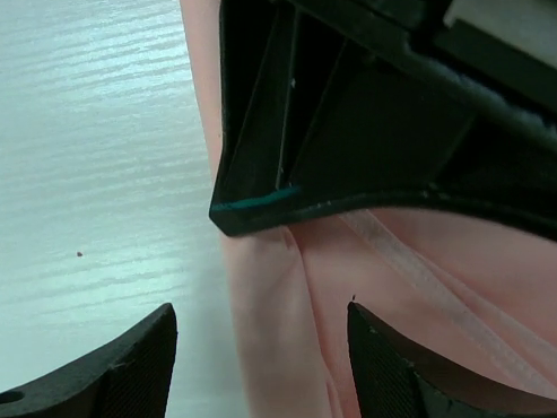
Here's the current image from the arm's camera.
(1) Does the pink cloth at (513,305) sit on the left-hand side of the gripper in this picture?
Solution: no
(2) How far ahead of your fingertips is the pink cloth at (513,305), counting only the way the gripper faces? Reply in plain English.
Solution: Looking down the gripper's axis, the fingertips are behind the pink cloth at (513,305) by 1.5 cm.
